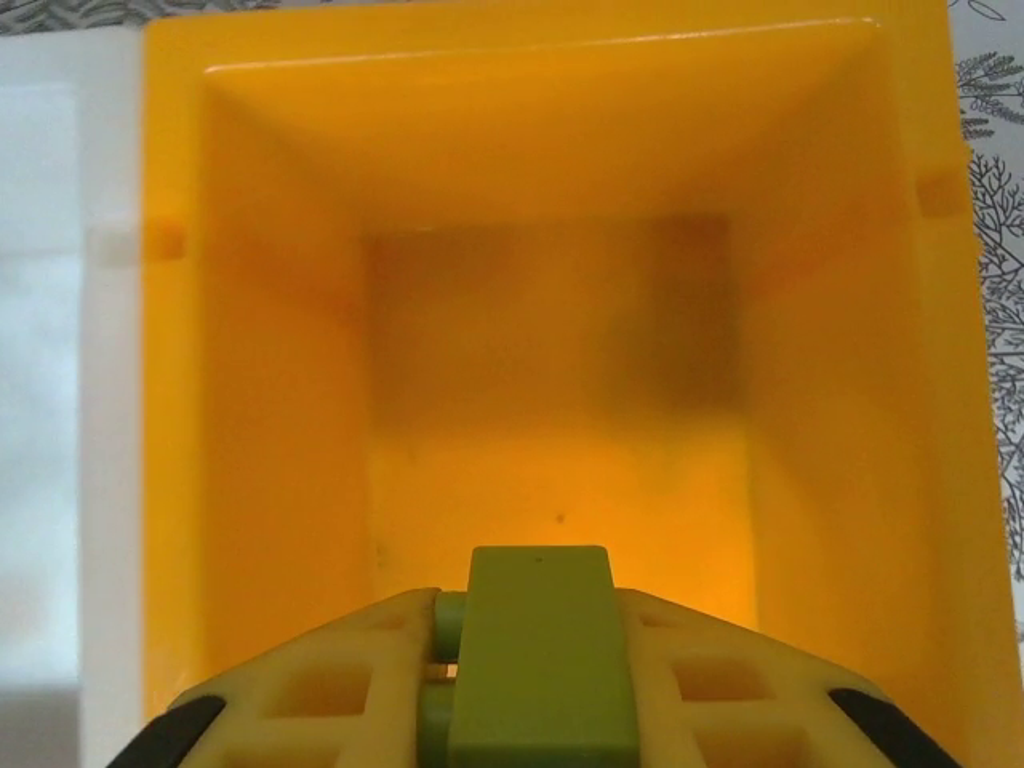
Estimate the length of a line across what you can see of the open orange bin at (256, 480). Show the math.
Real span ≈ 11.9 cm
Edges: (146, 384), (984, 384)
Span in pixels = 984 - 146 = 838 px
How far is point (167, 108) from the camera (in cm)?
9.3
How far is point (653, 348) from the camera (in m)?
0.161
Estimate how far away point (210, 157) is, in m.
0.093
